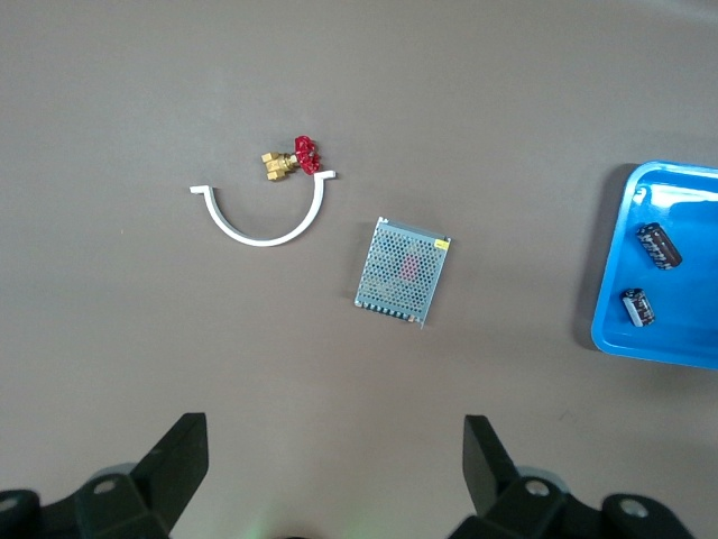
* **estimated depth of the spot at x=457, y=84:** 0.575 meters
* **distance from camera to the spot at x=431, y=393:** 0.648 meters
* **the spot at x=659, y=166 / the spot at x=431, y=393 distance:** 0.432 meters
